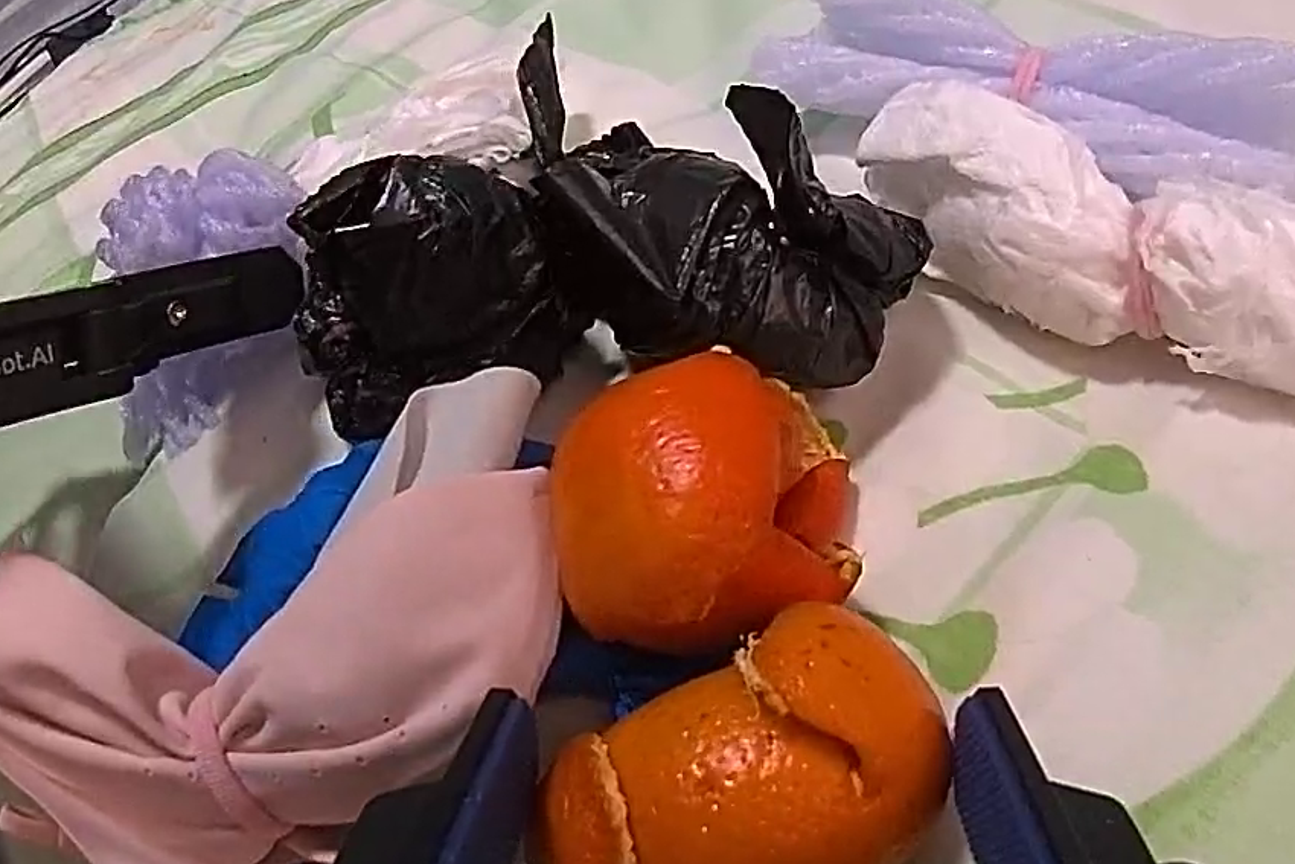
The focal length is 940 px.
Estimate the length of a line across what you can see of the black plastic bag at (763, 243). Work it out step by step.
Actual size ≈ 7.3 cm
Opposite edges: (537, 172), (909, 289)
Size in the image = √((909 - 537)² + (289 - 172)²) = 390 px
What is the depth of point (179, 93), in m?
0.394
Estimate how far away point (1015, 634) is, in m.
0.144
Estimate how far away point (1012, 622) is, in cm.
14.6
